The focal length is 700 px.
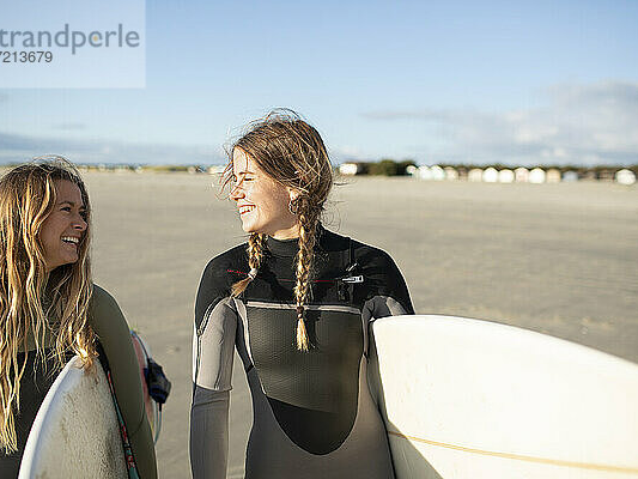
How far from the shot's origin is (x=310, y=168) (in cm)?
191

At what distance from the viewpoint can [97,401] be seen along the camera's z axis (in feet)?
6.28

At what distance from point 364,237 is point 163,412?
8749mm

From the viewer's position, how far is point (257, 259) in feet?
6.39

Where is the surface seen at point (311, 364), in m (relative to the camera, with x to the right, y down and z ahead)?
(-0.02, 0.34, 1.92)

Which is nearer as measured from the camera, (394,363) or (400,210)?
(394,363)

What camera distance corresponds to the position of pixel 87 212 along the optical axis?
1963 mm

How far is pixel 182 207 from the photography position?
18670mm

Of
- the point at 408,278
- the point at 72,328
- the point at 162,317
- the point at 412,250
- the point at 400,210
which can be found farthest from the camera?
the point at 400,210

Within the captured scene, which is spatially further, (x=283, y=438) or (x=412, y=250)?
(x=412, y=250)

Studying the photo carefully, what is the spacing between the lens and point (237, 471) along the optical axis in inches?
128

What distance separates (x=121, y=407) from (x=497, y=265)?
27.0 ft

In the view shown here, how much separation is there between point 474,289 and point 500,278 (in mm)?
977

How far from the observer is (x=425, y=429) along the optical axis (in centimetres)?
204

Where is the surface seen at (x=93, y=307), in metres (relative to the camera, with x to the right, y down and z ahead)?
(-0.62, 0.19, 1.92)

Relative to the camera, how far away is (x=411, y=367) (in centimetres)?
205

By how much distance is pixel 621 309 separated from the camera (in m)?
7.07

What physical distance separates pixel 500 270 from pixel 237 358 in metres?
5.13

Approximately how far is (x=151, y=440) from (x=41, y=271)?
2.00 ft

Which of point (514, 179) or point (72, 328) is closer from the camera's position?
point (72, 328)

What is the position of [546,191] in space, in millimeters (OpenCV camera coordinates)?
(9363, -1996, 28553)

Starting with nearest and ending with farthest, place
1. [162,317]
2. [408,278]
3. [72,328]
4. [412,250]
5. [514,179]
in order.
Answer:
[72,328] → [162,317] → [408,278] → [412,250] → [514,179]

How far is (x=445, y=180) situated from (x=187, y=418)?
38652 millimetres
